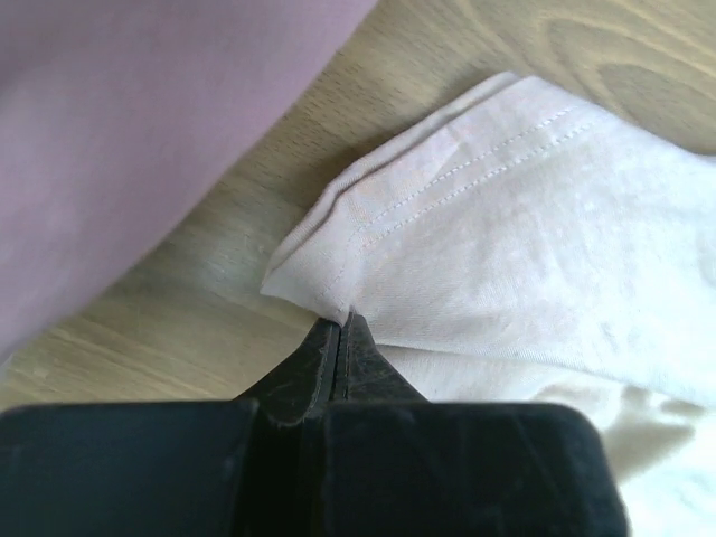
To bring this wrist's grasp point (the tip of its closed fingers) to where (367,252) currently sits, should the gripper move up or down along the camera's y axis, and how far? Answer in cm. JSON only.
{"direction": "up", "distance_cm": 2.4}

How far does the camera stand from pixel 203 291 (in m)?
0.157

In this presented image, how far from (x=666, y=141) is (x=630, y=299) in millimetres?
55

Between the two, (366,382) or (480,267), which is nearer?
(366,382)

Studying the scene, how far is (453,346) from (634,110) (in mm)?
104

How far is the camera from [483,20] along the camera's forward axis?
0.137m

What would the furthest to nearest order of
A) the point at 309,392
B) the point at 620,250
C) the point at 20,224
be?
the point at 620,250 → the point at 20,224 → the point at 309,392

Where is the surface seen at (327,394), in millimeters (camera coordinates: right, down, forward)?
(-6, 22, 82)

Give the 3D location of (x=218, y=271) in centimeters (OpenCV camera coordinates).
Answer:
(-5.1, -0.1, 15.5)

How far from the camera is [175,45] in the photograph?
128 mm

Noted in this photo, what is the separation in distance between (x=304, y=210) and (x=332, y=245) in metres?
0.016

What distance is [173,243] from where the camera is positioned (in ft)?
0.495

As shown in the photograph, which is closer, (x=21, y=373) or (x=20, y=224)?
(x=20, y=224)

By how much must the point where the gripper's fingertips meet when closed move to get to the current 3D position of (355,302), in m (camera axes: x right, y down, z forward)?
(0.004, -0.007, 0.001)

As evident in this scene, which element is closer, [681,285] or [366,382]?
[366,382]

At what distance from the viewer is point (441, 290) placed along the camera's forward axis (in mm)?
149

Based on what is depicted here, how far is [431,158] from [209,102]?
0.072 meters

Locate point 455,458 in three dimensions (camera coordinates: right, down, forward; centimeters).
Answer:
(0.7, 1.3, 3.2)

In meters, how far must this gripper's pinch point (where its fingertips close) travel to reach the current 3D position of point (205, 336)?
0.054

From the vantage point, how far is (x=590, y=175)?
145mm

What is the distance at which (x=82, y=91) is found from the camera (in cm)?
12.7

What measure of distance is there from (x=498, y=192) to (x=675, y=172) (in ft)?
0.198

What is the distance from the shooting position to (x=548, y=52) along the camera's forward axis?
142mm

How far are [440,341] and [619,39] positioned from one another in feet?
0.383

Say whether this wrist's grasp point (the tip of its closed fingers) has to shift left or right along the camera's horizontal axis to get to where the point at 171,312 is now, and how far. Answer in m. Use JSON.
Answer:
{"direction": "left", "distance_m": 0.063}

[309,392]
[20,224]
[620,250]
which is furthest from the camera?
[620,250]

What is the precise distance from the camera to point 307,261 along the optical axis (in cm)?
14.7
